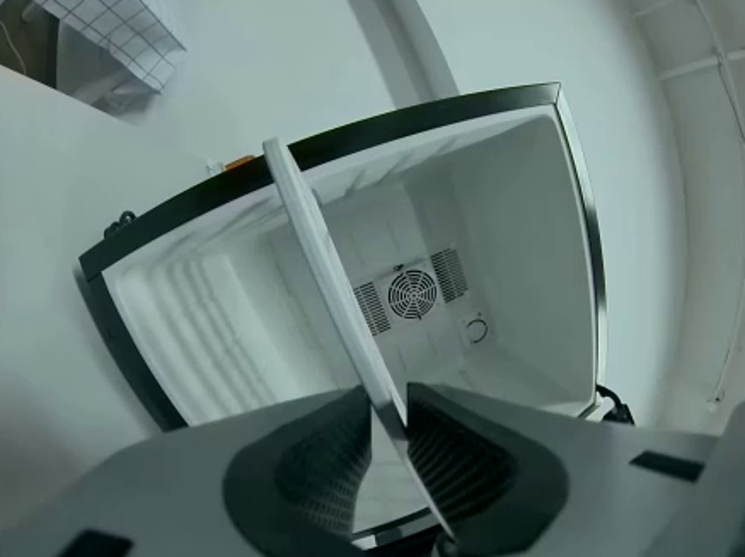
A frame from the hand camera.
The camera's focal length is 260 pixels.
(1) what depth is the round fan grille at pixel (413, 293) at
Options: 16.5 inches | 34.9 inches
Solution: 16.5 inches
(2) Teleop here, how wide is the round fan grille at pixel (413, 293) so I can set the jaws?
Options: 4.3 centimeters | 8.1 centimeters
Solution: 8.1 centimeters
